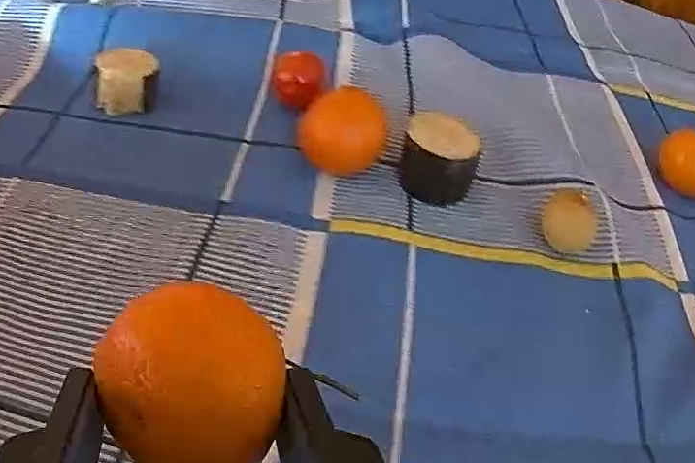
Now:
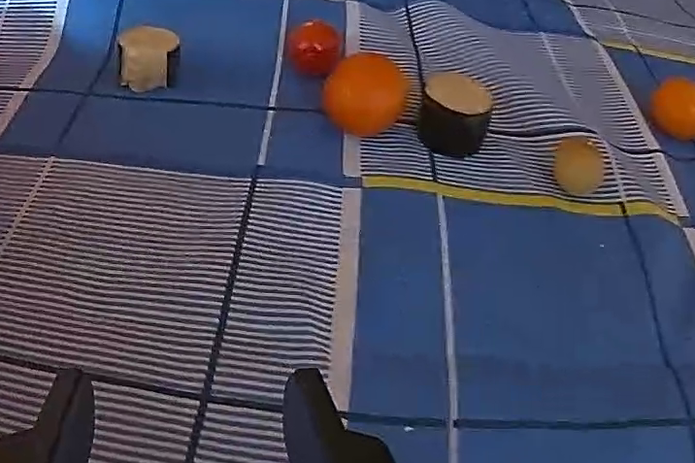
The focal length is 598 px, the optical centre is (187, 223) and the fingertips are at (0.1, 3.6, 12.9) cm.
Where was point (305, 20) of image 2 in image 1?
[292, 50]
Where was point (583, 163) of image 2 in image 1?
[575, 218]
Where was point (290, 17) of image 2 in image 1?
[279, 46]
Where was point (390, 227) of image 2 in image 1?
[352, 276]
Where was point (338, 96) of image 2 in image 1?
[311, 132]
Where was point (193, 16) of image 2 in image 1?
[179, 40]
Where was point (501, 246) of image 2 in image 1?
[473, 303]
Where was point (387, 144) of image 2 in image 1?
[362, 185]
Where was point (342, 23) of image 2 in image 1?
[332, 55]
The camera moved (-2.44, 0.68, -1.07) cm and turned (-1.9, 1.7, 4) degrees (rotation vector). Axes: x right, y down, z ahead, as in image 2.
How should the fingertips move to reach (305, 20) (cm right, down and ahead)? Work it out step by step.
In image 1: (292, 50)
Lens distortion: small
Without the rotation = (292, 50) rotated by (1.9, -1.7, -4) degrees = (262, 23)
Parallax in x = 262 - 305 = -43 px
Pixels from centre = 262 - 187 = 75 px
Depth = (focal length * move right - pixels from centre * move ahead) / parallax = (598 * (-2.44) - 75 * (-1.07)) / (-43) = (-1459.12 - (-80.25)) / (-43) = -1378.87 / (-43) = 32.1 cm
Right of the camera ≈ 6.7 cm
Down from the camera ≈ -11.5 cm
Offset = (right, down, depth) - fingertips = (6.7, -11.5, 32.1) - (0.1, 3.6, 12.9) = (6.6, -15.1, 19.2) cm
Between the fingers? no
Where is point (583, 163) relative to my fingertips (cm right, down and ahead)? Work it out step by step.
In image 1: (575, 218)
Lens distortion: too large to triangulate
Depth ≈ 21.7 cm
Right of the camera ≈ 17.2 cm
Down from the camera ≈ -2.6 cm
Offset = (right, down, depth) - fingertips = (17.2, -2.6, 21.7) - (0.1, 3.6, 12.9) = (17.1, -6.2, 8.8) cm
Between the fingers? no
